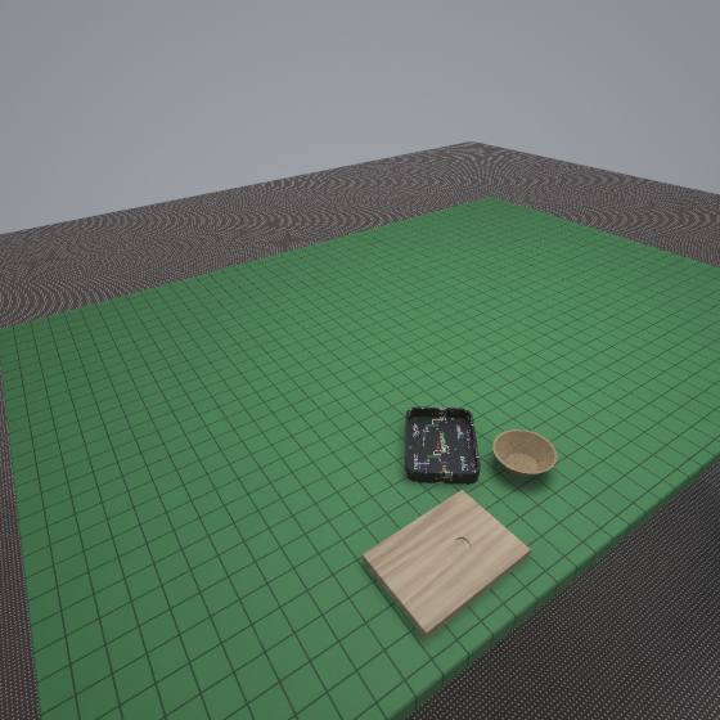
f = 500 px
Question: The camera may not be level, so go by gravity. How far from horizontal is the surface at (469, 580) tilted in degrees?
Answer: 0 degrees.

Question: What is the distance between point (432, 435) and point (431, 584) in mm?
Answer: 244 mm.

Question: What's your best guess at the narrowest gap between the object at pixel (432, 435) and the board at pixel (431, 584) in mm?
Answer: 21 mm.

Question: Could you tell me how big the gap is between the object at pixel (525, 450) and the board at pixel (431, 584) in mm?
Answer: 65 mm.

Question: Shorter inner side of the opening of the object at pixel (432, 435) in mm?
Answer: 92 mm.

